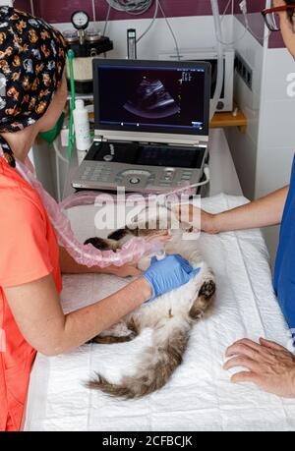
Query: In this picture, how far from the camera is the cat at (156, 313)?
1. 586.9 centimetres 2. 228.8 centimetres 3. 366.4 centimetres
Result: 2.
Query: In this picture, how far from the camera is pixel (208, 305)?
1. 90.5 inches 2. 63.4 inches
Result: 1.
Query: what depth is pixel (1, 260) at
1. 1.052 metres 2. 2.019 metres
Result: 2.
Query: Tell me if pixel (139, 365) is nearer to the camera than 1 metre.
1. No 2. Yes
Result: 1.
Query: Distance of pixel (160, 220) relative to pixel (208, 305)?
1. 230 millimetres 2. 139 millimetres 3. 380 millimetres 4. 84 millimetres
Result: 3.
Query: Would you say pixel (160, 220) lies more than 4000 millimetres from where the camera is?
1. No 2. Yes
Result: 1.
